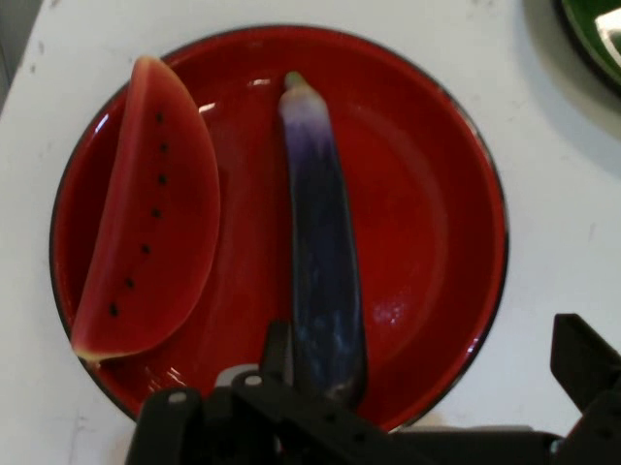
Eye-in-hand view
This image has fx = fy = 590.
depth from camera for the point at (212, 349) Approximately 0.328 m.
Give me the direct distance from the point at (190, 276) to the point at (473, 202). Roughly 0.158 m.
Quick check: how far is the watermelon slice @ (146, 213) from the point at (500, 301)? Estimated: 0.182 m.
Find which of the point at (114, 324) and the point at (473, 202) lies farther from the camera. It would be the point at (473, 202).
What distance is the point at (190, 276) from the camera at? Looks like 0.314 m.
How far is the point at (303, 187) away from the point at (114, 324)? Around 0.116 m, point to point.
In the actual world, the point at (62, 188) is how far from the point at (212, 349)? I get 0.121 m.
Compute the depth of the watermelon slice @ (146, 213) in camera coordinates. Around 0.286 m.
